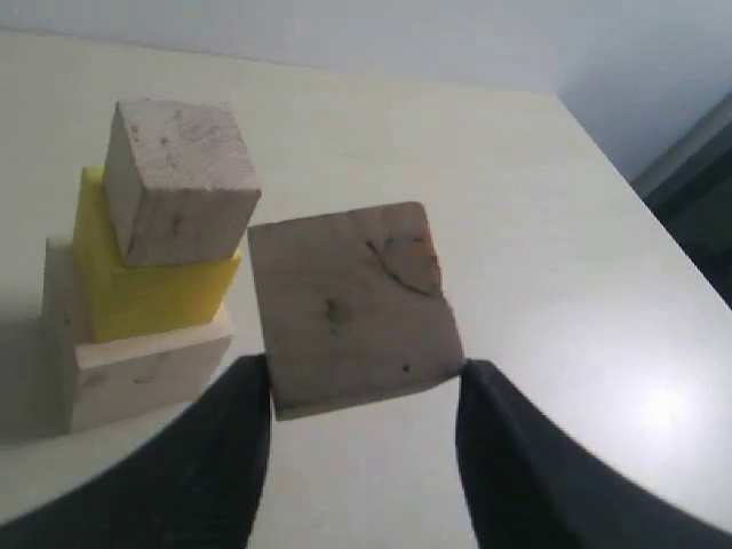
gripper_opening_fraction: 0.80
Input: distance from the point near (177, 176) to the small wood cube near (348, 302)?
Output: 5.4 inches.
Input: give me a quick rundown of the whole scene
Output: A gripper with two dark fingers is holding a pale block over a light-coloured table. To the left is a stack of three blocks, with a yellow one between two pale ones. The rest of the tabletop in view looks clear.
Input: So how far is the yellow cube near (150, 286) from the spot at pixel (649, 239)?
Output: 27.4 inches.
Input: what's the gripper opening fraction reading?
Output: 0.80
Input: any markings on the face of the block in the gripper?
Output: Dark spots and a dark curved streak
